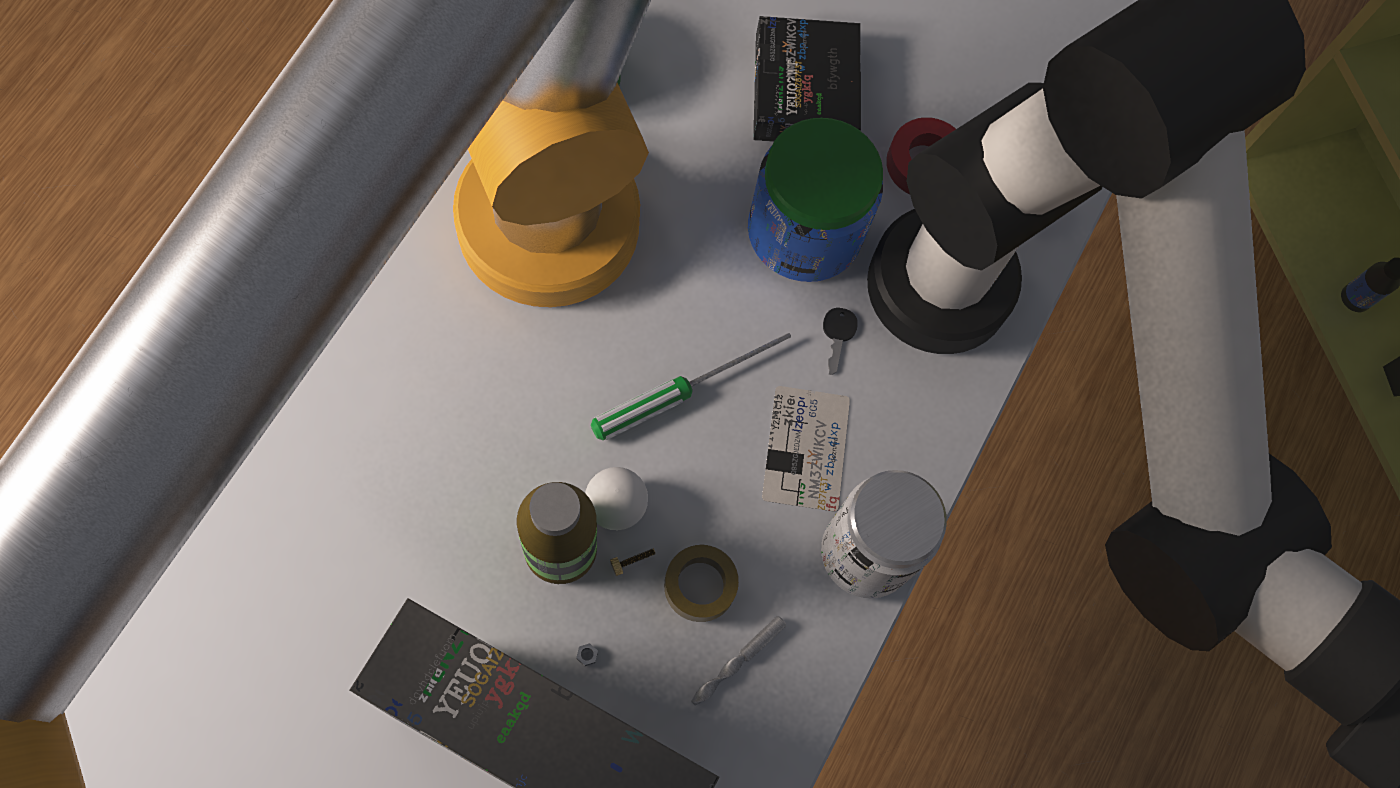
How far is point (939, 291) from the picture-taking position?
932 mm

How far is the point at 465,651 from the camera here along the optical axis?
2.399 ft

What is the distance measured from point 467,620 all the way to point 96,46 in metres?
1.55

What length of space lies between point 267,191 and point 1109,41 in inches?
14.93

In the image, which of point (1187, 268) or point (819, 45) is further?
point (819, 45)

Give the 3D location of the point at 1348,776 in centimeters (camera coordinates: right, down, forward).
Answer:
(88.6, 52.2, 182.9)

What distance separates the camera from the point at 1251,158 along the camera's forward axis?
2.11m

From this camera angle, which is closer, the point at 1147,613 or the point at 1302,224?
the point at 1147,613

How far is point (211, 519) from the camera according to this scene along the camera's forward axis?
90.4cm

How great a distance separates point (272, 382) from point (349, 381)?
1.327ft

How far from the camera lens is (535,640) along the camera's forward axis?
2.929 feet

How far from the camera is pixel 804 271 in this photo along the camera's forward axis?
3.172 feet

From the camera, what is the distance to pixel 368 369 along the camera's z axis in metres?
0.94

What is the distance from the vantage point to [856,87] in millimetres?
1015

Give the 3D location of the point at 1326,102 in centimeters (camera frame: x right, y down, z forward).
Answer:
(93.0, -43.3, 198.7)

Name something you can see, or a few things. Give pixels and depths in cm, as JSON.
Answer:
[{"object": "bolt", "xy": [629, 561], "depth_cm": 90.6}]

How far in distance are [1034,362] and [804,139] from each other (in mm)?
1166

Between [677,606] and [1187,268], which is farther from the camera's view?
[677,606]
